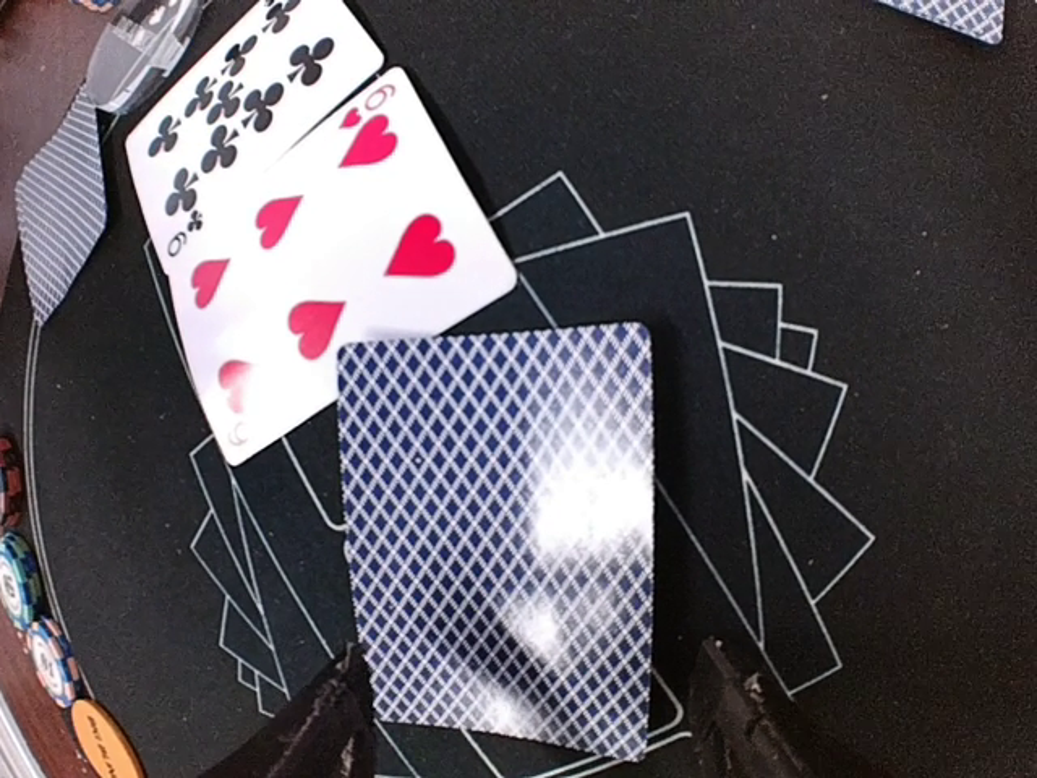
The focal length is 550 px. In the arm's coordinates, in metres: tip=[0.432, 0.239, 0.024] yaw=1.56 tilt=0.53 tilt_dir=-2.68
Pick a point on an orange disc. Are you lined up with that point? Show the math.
Orange disc: at (106, 746)
Going straight down, the gripper lands at: (535, 679)
Offset right in the image ≈ -0.184 m
Offset up in the image ≈ -0.086 m
Image right, in the arm's axes = (cos(yaw), sin(yaw)) = (cos(1.56), sin(1.56)) = (0.011, 1.000)
Image up, in the arm's axes = (-sin(yaw), cos(yaw)) = (-1.000, 0.011)
Move = offset right * image right + offset up * image up = -0.184 * (0.011, 1.000) + (-0.086) * (-1.000, 0.011) = (0.084, -0.185) m
New position = tip + move = (0.432, 0.239) + (0.084, -0.185) = (0.516, 0.054) m
Length of the move = sqrt(0.084^2 + (-0.185)^2) = 0.203 m
Lined up (within 0.02 m)? 0.203 >= 0.02, so no
